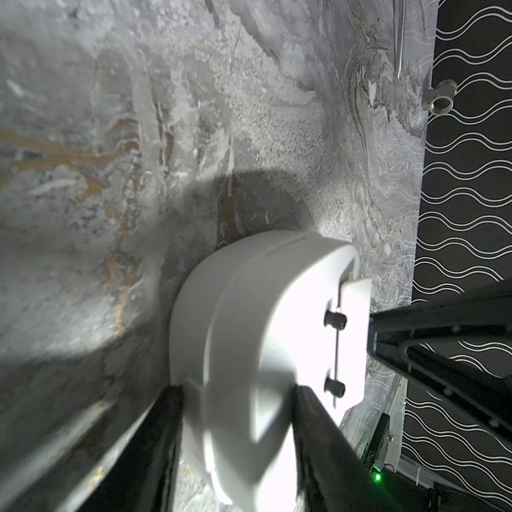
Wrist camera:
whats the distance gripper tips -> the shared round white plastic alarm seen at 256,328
3.3 cm away.
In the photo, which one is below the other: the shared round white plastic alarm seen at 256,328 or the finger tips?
The finger tips appear below the shared round white plastic alarm seen at 256,328 in the photo.
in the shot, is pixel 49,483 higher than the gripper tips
No.
